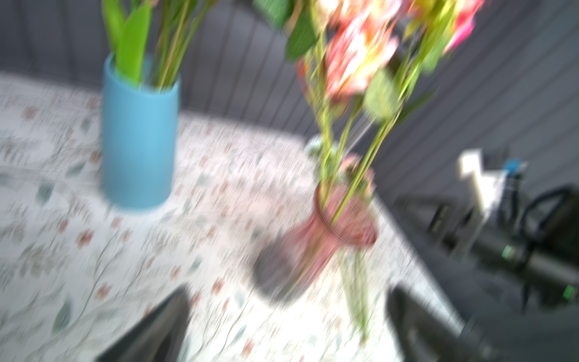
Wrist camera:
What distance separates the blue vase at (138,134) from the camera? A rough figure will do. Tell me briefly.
I'd estimate 246 mm.
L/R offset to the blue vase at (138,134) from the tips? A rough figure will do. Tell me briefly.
About 181 mm to the left.
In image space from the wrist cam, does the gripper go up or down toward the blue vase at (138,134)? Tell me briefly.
Up from the camera's view.
